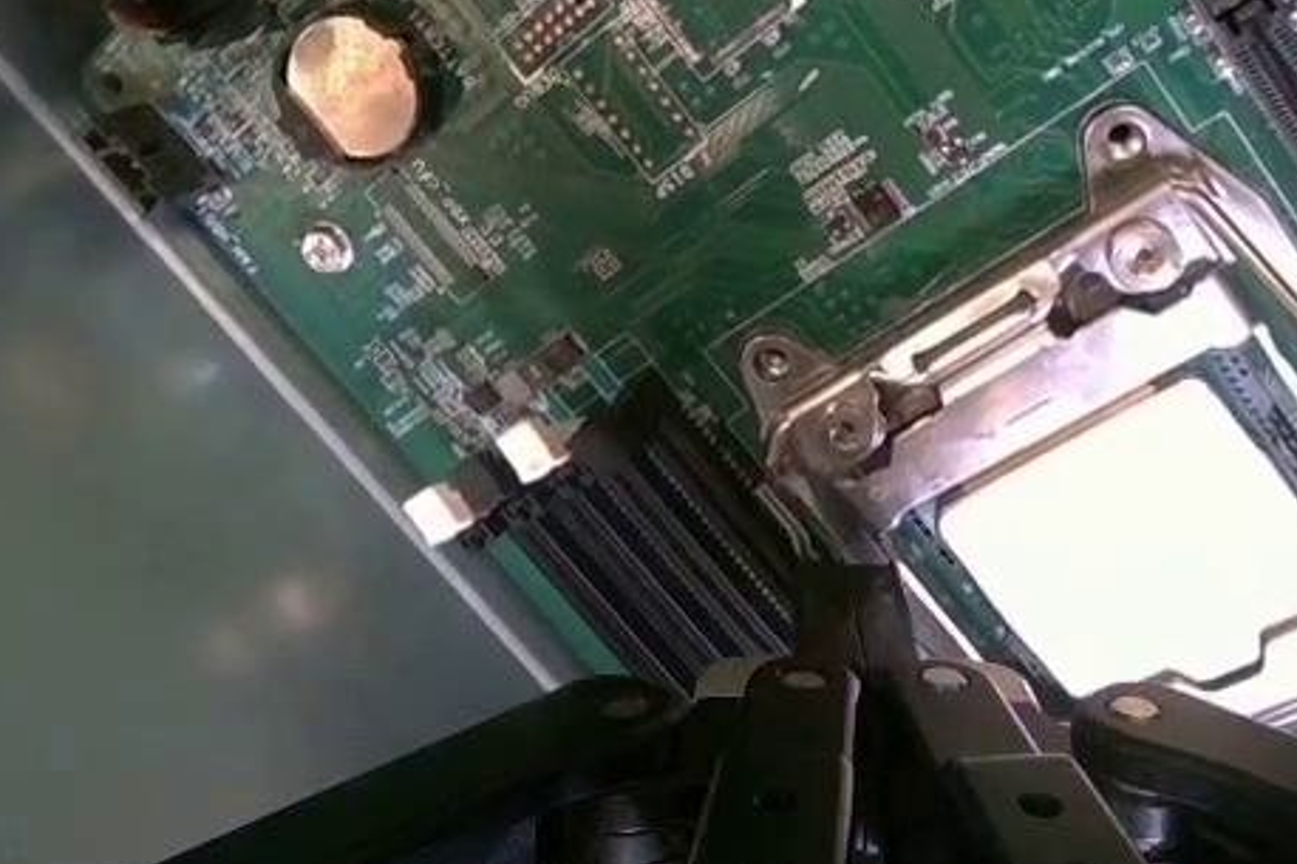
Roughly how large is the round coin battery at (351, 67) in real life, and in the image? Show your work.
Real size ≈ 2.1 cm
Edge pixels: (316, 17), (408, 146)
Size in the image = √((408 − 316)² + (146 − 17)²) = 158 px
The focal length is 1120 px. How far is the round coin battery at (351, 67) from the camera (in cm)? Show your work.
Distance = focal length × real size ÷ size in the image = 1120 × 2.1 ÷ 158 = 14.9 cm
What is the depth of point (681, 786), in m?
0.10
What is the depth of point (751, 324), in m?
0.16
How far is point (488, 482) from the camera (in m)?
0.15
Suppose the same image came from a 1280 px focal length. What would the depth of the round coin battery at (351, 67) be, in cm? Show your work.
Distance = focal length × real size ÷ size in the image = 1280 × 2.1 ÷ 158 = 17.0 cm
